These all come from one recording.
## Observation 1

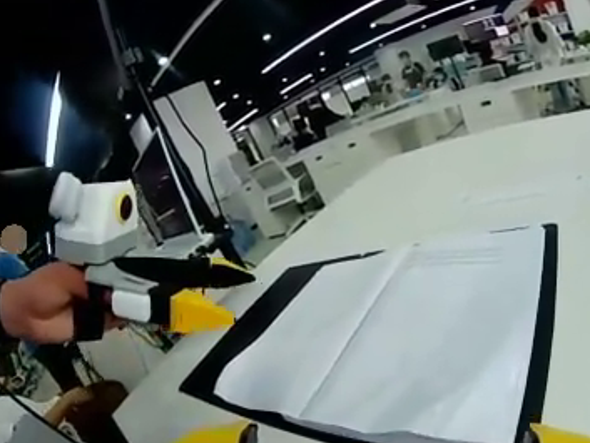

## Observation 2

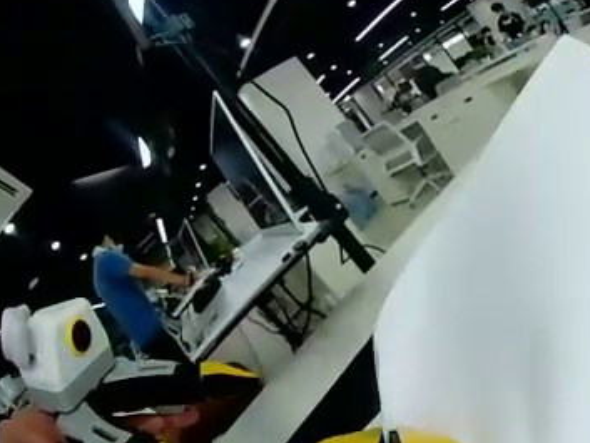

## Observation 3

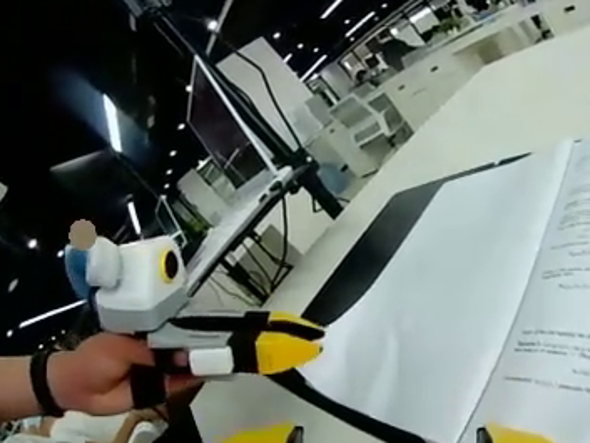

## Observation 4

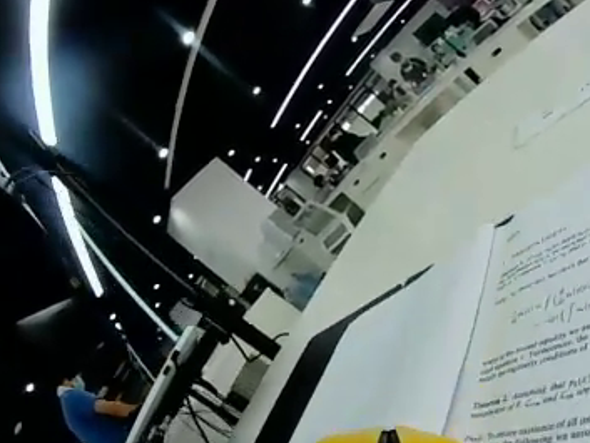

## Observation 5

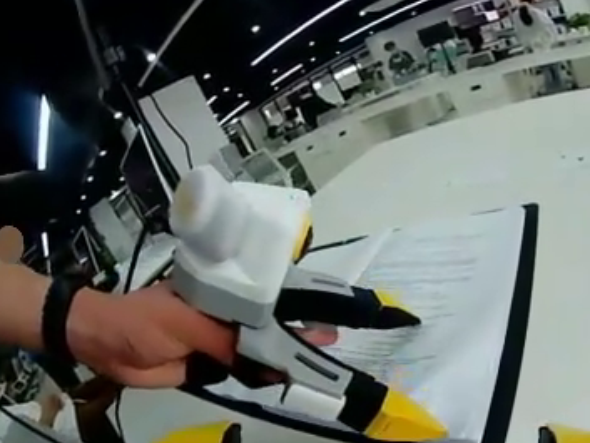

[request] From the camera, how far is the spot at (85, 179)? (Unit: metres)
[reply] About 5.143 m.
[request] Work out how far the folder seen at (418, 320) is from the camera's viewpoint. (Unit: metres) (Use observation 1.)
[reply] About 0.321 m.
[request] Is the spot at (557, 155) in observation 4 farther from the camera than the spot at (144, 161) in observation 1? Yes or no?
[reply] No.
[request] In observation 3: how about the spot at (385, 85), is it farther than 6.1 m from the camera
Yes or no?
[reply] No.
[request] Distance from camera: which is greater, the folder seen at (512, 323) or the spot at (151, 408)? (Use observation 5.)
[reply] The spot at (151, 408).
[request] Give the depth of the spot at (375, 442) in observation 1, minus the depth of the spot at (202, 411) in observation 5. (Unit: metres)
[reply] -0.142 m.
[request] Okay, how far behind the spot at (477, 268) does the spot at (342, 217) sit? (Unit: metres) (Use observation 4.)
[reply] About 3.007 m.
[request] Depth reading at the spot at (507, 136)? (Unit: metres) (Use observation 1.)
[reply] About 0.825 m.
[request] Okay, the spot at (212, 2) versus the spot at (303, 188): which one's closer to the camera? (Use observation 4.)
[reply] The spot at (212, 2).
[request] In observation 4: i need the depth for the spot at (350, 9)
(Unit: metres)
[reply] About 4.639 m.
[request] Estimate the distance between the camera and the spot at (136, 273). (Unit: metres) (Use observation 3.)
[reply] About 0.250 m.
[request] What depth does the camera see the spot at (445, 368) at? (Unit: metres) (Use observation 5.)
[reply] About 0.214 m.
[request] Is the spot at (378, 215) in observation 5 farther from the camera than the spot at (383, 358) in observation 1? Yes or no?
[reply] Yes.
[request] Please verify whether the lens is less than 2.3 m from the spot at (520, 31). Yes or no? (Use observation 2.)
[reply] No.
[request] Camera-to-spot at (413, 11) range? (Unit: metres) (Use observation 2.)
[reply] About 4.797 m.
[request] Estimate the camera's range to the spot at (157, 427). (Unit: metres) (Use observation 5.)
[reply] About 0.392 m.
